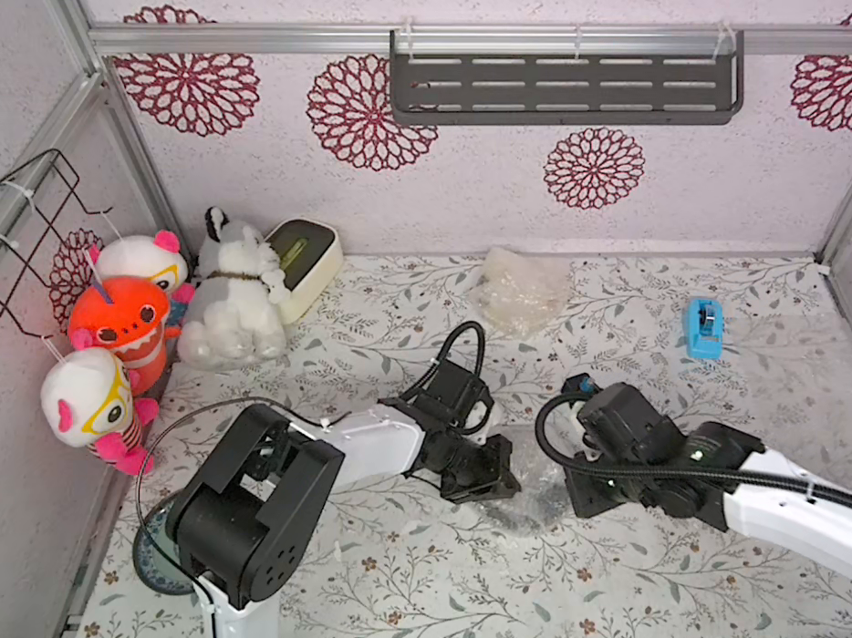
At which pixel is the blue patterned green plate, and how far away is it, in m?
(161, 559), 0.508 m
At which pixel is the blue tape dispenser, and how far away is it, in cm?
(706, 319), 109.8 cm
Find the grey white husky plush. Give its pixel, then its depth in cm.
(240, 283), 102.5 cm
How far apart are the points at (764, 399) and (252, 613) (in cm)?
81.3
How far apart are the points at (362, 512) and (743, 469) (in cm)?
55.3
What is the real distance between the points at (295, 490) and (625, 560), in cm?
53.7
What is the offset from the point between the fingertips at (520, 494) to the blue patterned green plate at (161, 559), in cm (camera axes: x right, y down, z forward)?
-29.4, -5.8, -42.1
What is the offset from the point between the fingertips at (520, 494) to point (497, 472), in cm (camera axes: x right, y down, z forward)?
-3.4, -5.0, -9.2
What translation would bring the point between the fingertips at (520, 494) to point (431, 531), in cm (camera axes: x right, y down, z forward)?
-12.2, 4.8, -1.1
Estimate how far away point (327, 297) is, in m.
1.187
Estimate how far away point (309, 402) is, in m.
1.050
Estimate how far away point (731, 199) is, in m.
1.203
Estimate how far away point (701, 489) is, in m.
0.564
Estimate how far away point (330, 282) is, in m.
1.194
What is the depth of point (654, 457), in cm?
62.2
